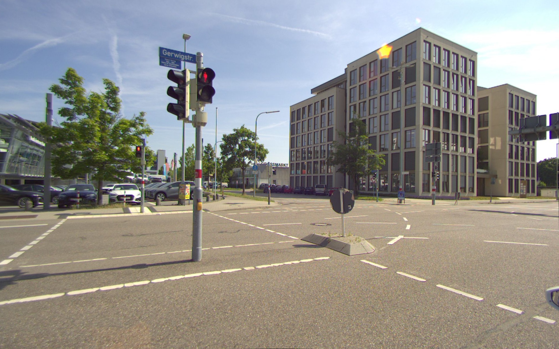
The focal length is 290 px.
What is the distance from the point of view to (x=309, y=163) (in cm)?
7168

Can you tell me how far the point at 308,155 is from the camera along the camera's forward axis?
73.4 meters

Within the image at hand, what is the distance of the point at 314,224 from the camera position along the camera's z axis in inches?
390

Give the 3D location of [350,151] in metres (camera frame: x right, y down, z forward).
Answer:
(9.93, -3.44, 41.48)

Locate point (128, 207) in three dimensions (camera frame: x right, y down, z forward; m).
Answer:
(-7.80, 1.52, 14.60)

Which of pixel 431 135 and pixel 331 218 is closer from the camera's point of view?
pixel 331 218

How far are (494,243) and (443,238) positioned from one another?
1093 millimetres

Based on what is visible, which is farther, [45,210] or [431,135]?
[431,135]

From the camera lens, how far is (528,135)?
2206 cm

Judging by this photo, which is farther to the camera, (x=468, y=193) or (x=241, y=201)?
(x=468, y=193)

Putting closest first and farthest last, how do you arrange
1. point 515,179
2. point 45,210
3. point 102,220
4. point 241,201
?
point 102,220, point 45,210, point 241,201, point 515,179

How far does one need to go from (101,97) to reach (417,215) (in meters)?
17.6

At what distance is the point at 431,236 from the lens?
25.6 ft

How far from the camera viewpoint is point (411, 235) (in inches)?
302

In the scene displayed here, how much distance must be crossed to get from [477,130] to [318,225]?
7124cm

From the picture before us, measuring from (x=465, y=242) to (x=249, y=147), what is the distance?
86.8ft

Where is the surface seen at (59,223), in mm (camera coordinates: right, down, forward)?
(-7432, 1520, 9598)

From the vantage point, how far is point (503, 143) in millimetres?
60677

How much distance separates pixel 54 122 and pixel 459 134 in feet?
192

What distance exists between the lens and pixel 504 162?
60663 mm

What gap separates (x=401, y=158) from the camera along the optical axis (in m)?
48.7

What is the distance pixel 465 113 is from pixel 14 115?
65.3 metres

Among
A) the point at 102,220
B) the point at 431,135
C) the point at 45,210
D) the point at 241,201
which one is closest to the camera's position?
the point at 102,220
